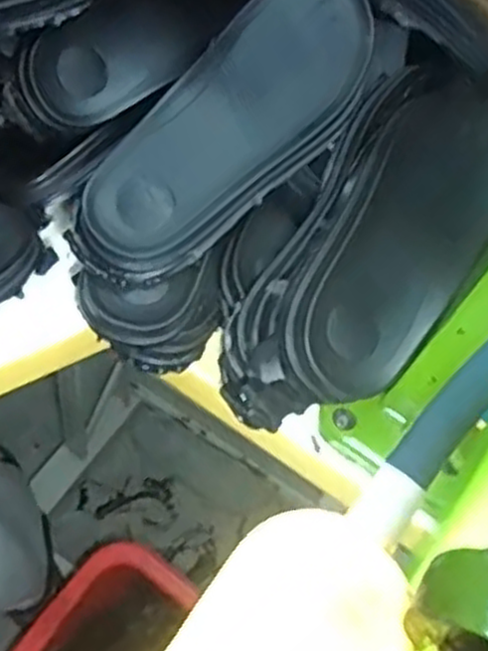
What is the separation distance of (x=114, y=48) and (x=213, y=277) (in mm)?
157

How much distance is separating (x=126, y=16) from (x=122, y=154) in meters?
0.089

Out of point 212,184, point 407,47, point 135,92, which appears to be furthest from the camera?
point 407,47

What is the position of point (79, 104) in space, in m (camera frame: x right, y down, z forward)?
(-0.103, -0.138, 0.463)

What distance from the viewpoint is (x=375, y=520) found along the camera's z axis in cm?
13.0

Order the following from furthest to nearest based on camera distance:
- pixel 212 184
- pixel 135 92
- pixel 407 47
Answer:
pixel 407 47
pixel 135 92
pixel 212 184

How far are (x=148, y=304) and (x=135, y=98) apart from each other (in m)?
0.141

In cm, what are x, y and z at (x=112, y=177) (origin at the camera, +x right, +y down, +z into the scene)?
(-7.7, -8.7, 43.8)

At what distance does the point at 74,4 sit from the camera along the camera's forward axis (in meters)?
0.430

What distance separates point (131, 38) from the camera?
1.512 ft

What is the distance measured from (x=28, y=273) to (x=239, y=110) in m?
0.162

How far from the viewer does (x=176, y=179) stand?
444mm

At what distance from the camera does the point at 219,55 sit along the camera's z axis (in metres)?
0.462

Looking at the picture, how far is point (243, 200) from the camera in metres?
0.452

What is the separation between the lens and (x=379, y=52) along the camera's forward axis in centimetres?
51.7

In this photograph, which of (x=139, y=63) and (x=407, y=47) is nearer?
(x=139, y=63)

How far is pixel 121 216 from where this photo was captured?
0.436 meters

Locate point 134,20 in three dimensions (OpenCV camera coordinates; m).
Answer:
(-0.067, -0.189, 0.456)

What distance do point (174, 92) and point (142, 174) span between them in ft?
0.176

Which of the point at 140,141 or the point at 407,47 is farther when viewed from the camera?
the point at 407,47

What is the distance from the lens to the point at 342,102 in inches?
18.48

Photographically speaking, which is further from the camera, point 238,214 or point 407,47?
point 407,47

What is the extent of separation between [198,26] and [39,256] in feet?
0.590
